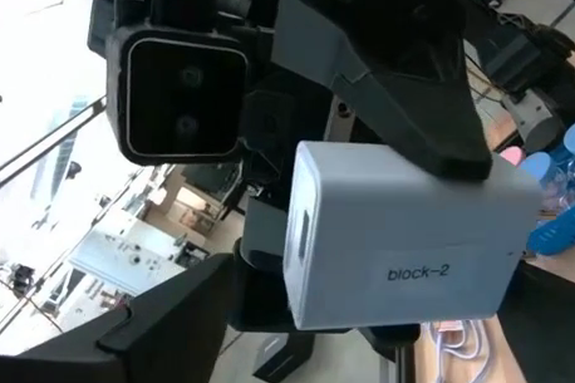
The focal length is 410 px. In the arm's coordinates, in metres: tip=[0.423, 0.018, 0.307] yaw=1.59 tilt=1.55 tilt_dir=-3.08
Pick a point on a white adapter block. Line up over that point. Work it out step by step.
White adapter block: pixel (394, 237)
Spot straight below the gripper: below the image
Gap right in the image ≈ 0.018 m
Gap up in the image ≈ -0.017 m (as if seen from straight overhead; perspective puts the point's pixel above the landing spot)
Image right, in the arm's axes = (cos(yaw), sin(yaw)) = (cos(1.59), sin(1.59)) = (-0.019, 1.000)
Image up, in the arm's axes = (-sin(yaw), cos(yaw)) = (-1.000, -0.019)
Move = gap right · image right + gap up · image up = 0.018 · (-0.019, 1.000) + (-0.017) · (-1.000, -0.019) = (0.017, 0.018) m
New position = tip + move = (0.423, 0.018) + (0.017, 0.018) = (0.440, 0.036) m
Length of the move = √(0.017² + 0.018²) = 0.025 m
Lined up before moving (within 0.02 m)? 0.025 ≥ 0.02, so no
